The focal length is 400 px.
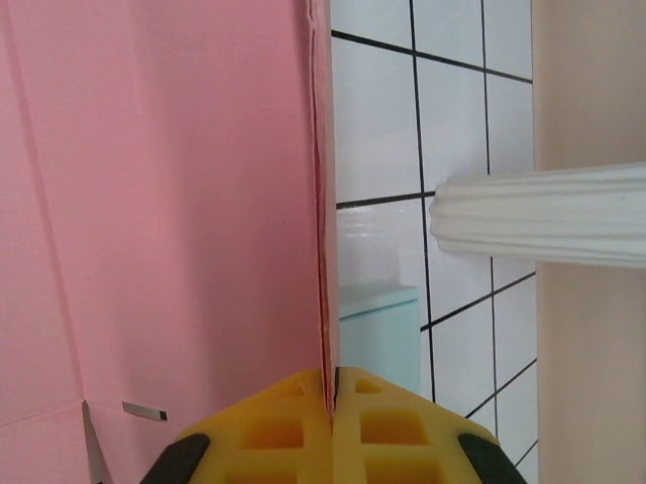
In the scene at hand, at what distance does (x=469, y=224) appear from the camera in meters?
0.274

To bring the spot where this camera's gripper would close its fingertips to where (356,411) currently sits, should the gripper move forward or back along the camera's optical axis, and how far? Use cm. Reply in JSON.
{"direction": "back", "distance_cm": 2.3}

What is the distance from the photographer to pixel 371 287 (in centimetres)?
24.1

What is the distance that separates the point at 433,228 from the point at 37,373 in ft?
0.818

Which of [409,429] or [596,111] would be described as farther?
[596,111]

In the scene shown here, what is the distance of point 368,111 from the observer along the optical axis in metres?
0.251

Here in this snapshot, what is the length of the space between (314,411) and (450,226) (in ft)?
0.786

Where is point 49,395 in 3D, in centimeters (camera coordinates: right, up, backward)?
(-9.8, -5.4, -14.2)

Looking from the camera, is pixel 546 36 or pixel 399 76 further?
pixel 546 36

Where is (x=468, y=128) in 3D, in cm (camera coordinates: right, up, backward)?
(12.1, 9.7, -32.8)

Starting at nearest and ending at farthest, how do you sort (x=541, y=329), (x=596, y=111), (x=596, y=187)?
1. (x=596, y=187)
2. (x=596, y=111)
3. (x=541, y=329)

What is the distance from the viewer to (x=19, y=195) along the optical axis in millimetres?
134

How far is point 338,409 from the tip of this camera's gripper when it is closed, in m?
0.024

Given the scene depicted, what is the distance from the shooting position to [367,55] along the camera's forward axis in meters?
0.248

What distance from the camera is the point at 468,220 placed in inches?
10.81

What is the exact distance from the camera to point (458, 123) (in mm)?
319

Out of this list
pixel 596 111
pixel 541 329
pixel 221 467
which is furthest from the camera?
pixel 541 329

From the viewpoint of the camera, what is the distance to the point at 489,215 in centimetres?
26.2

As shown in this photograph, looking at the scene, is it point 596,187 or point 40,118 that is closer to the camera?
point 40,118

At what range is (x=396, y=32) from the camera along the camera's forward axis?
0.869 feet

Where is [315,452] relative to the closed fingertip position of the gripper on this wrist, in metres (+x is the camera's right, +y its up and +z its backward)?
(-0.003, 0.004, 0.034)

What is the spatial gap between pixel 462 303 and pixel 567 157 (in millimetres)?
218

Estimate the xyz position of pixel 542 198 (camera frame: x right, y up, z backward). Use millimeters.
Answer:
(132, 29, -237)

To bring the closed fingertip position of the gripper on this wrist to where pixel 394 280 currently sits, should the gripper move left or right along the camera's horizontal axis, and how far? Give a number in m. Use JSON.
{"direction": "right", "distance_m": 0.047}

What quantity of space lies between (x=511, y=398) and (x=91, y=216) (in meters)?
0.421

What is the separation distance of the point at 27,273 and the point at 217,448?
0.380 feet

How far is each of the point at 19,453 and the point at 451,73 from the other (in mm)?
339
